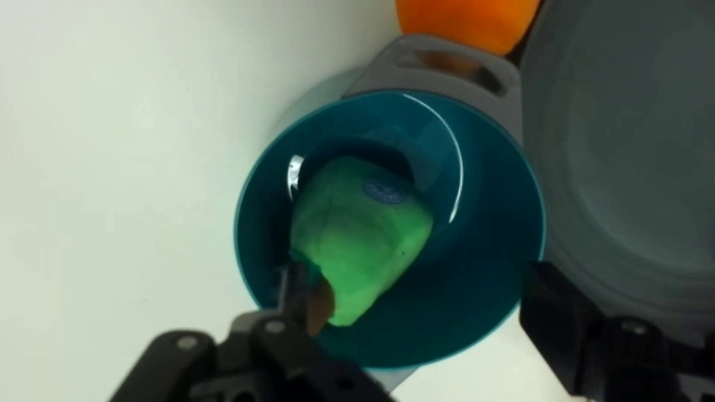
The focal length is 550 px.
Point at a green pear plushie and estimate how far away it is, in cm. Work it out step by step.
Pixel: (362, 237)
Opposite edges: (299, 196), (396, 281)
Size in pixels = sqrt((396 - 299)**2 + (281 - 196)**2) = 129 px
Physical size ~ 5.6 cm
Distance = focal length * physical size / size in pixels = 550 * 5.6 / 129 = 23.9 cm
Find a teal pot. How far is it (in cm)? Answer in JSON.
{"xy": [475, 300], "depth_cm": 23.7}
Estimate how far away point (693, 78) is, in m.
0.255
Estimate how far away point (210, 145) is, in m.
0.280
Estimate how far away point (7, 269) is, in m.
0.310
